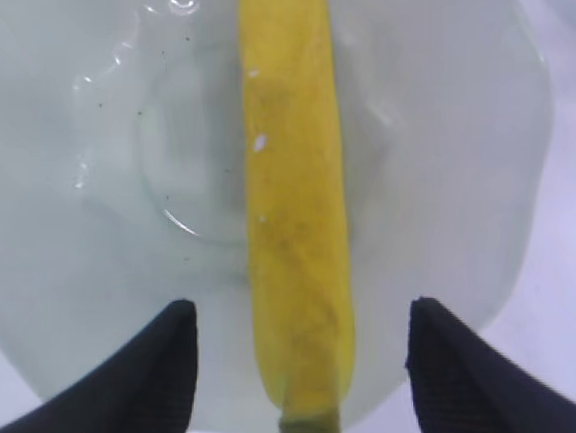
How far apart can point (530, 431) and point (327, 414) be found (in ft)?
0.29

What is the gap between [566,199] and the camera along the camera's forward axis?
231 millimetres

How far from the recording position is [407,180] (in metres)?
0.22

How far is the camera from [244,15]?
184 millimetres

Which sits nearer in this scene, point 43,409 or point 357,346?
point 43,409

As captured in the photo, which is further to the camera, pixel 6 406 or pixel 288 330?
pixel 6 406

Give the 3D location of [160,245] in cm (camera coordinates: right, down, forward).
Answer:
(-5.4, 1.2, 20.9)

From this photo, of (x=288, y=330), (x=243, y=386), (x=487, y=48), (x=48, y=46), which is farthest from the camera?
(x=487, y=48)

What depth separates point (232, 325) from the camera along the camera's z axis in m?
0.21

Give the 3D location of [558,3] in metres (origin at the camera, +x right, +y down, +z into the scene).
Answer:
(0.132, -0.104, 0.238)

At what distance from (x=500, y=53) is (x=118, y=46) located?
0.17 meters

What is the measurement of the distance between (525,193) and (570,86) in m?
0.06

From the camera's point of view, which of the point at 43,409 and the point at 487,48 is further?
the point at 487,48

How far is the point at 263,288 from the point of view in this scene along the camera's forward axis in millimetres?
167

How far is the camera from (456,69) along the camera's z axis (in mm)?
230

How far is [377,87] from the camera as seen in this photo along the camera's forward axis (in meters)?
0.22

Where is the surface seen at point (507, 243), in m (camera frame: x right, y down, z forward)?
(0.101, 0.012, 0.227)

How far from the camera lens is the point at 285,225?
0.17 m

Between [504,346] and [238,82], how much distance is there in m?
0.17

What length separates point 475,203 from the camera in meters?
0.23

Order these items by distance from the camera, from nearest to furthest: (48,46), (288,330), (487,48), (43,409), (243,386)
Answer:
(43,409) → (288,330) → (48,46) → (243,386) → (487,48)

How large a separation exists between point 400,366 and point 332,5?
0.16 meters

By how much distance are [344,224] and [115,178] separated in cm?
9.9
